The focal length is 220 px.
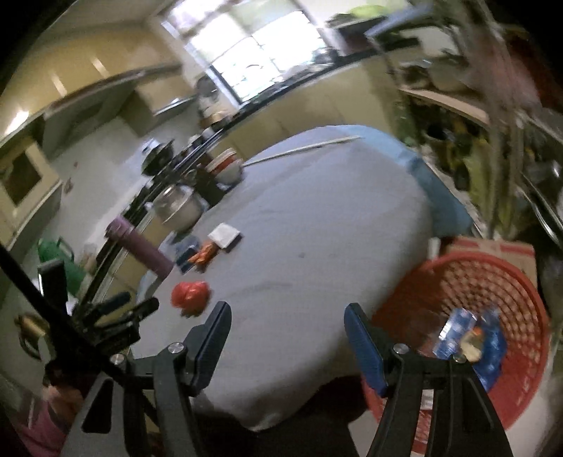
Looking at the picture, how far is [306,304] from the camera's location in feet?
0.79

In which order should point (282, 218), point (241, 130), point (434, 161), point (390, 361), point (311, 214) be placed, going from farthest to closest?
point (241, 130)
point (434, 161)
point (282, 218)
point (311, 214)
point (390, 361)

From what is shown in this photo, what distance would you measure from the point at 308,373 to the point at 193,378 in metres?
0.17

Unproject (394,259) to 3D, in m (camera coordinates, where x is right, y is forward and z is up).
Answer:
(0.120, 0.214, -0.014)

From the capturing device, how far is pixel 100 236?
1.00 metres

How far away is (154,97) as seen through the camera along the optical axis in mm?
1194

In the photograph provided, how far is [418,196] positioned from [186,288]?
38.3 cm

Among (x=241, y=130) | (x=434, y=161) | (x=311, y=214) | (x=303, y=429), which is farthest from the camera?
(x=241, y=130)

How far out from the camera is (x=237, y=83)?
5.583ft

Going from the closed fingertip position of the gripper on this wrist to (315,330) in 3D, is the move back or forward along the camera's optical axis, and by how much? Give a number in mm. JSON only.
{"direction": "forward", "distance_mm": 83}

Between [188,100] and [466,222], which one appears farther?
[188,100]

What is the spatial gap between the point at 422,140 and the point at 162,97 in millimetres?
1929

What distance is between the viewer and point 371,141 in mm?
394

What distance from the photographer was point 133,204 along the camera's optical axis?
0.94 meters

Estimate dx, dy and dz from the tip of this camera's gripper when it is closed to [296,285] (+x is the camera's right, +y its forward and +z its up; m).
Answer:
(0.014, 0.137, -0.012)

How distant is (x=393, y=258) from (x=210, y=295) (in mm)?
300

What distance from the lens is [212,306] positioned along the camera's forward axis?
0.34 m

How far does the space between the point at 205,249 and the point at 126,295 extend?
262mm

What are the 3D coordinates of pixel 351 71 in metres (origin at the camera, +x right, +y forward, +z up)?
(0.451, 1.045, 1.181)

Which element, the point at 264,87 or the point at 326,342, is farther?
the point at 264,87

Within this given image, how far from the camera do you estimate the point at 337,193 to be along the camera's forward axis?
0.34 m

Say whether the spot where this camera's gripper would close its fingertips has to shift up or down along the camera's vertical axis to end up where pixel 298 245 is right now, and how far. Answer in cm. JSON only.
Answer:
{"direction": "up", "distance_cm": 3.8}

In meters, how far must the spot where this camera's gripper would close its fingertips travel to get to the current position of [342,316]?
0.10

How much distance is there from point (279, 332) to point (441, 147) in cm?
88.4

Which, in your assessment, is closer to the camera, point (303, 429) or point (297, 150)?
point (303, 429)

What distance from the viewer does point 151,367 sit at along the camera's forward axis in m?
0.07

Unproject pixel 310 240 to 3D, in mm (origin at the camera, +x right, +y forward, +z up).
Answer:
(37, 307, 9)
